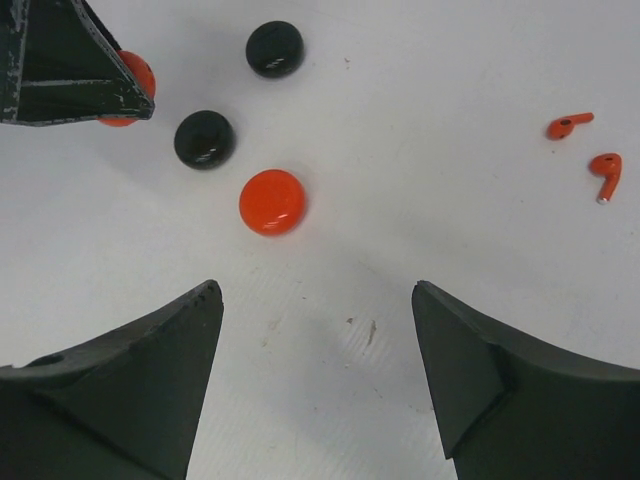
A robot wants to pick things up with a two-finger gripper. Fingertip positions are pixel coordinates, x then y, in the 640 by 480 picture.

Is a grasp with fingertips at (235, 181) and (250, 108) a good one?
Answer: No

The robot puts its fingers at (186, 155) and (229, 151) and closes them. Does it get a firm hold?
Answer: No

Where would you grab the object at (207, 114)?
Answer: [[176, 175], [240, 116]]

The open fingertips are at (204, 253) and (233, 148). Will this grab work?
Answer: No

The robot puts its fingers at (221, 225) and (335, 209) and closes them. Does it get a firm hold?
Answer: Yes

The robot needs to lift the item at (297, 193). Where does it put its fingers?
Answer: [[239, 238], [312, 175]]

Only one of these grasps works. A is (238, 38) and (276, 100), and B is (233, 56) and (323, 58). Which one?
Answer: B

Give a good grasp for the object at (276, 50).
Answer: [[239, 73], [315, 37]]

